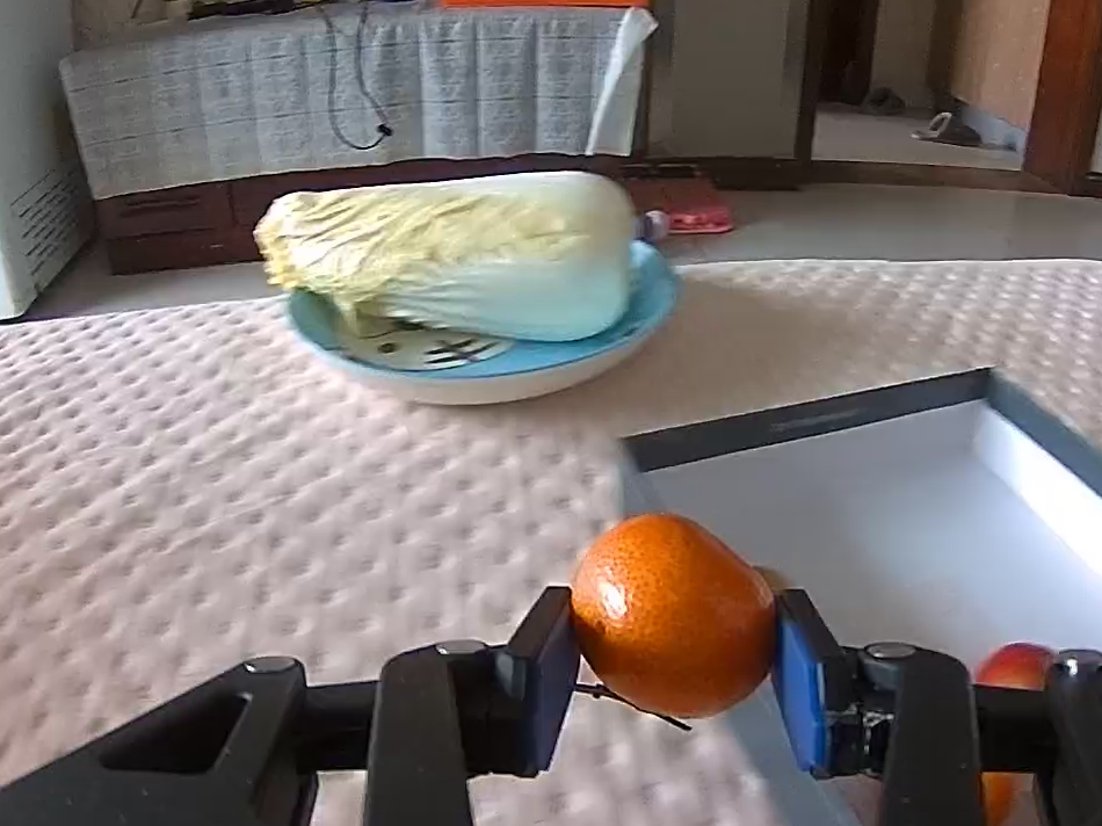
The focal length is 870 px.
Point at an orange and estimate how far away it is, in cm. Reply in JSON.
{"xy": [672, 614], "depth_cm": 13.2}
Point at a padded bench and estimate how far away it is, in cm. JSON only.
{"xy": [98, 516], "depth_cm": 30.5}
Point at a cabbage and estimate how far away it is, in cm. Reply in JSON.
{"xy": [458, 253], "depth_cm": 39.9}
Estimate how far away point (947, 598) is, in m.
0.30
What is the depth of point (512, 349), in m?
0.44
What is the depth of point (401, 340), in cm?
43.9
